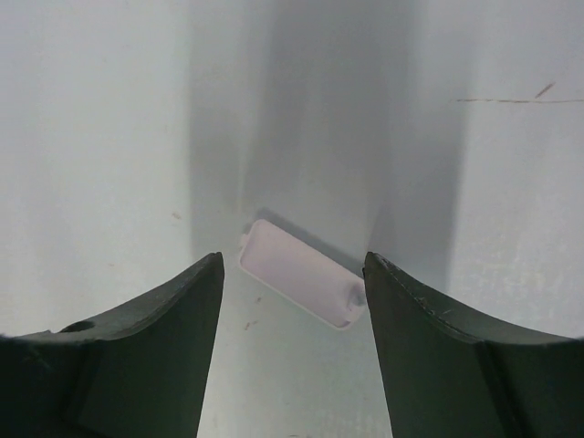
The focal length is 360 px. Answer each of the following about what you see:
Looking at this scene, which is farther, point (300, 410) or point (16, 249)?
point (16, 249)

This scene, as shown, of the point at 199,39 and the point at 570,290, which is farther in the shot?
the point at 199,39

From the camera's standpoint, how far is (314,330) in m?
0.171

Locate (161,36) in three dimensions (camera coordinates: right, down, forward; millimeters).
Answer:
(-64, -89, 169)

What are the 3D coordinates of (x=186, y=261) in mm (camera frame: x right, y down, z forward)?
(-57, 21, 186)

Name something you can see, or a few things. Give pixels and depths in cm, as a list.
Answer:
- small white cover (299, 285): 16.9 cm

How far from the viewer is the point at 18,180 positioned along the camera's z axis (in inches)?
8.41

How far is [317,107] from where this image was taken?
0.153 meters

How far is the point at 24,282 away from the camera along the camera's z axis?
0.227m

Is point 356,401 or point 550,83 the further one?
point 356,401

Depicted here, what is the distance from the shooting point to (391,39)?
0.140 m

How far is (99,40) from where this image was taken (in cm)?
18.0

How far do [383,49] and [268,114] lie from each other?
0.180 ft

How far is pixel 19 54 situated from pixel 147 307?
0.647ft

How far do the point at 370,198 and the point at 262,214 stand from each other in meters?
0.051

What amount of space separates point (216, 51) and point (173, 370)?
136 mm

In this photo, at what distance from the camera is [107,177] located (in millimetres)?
193

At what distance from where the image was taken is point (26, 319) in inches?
9.14
